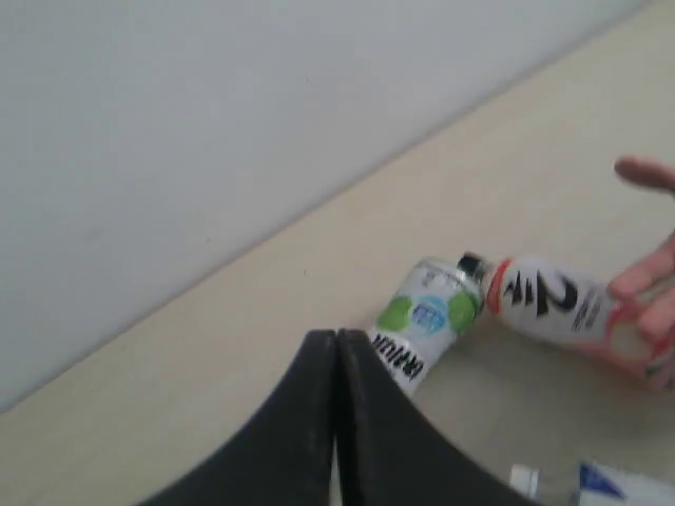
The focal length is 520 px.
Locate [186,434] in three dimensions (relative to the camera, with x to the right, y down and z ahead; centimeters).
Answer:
(-12.9, 17.7, 45.2)

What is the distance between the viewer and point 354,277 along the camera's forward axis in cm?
52.5

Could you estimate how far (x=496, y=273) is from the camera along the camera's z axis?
0.44m

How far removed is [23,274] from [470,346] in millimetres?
383

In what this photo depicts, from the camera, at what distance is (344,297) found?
511 mm

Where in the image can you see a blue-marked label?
(622, 486)

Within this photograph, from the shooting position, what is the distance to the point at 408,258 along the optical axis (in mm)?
528

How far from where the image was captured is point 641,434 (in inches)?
15.31

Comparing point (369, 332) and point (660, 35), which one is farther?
point (660, 35)

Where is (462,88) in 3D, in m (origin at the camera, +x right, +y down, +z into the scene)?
(0.157, -0.176, 0.646)

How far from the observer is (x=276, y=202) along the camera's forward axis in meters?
0.57

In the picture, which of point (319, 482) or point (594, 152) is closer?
point (319, 482)

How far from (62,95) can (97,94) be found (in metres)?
0.02

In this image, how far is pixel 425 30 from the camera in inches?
21.51

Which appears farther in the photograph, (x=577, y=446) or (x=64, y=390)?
(x=64, y=390)

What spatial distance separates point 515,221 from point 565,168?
0.10 metres

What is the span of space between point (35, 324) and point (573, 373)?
1.533ft

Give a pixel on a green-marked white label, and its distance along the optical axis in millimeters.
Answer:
(427, 322), 408 millimeters

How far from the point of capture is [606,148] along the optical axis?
578 mm
